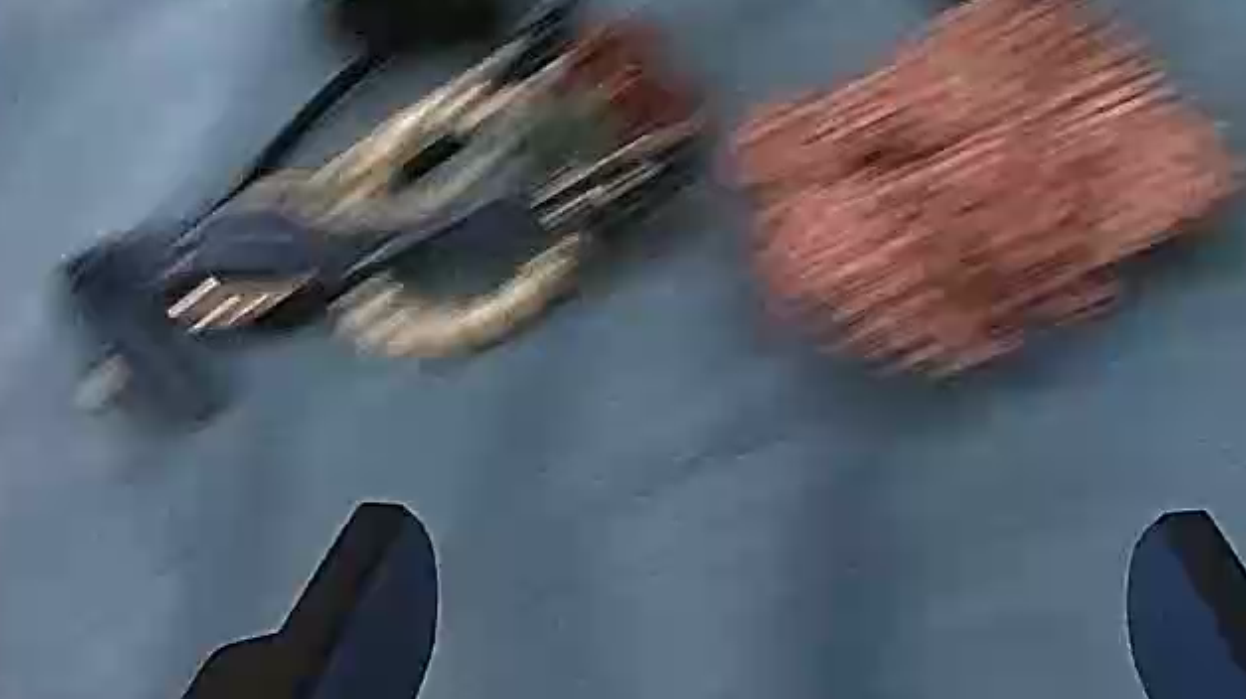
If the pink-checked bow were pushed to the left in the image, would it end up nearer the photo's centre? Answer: Yes
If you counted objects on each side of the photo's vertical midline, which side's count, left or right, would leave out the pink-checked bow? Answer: Left
